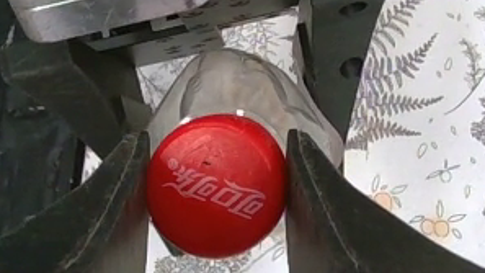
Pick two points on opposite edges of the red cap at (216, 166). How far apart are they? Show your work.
Physical size ≈ 2.9 cm
Opposite edges: (216, 115), (216, 257)
Size in the image = 257 - 115 = 142 px
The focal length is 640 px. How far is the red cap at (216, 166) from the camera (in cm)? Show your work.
Depth = focal length · physical size / size in the image = 640 · 2.9 / 142 = 13.1 cm
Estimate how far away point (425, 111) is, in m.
0.407
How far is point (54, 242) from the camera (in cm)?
8.3
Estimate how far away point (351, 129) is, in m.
0.411
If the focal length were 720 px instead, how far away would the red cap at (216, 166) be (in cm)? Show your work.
Depth = focal length · physical size / size in the image = 720 · 2.9 / 142 = 14.7 cm
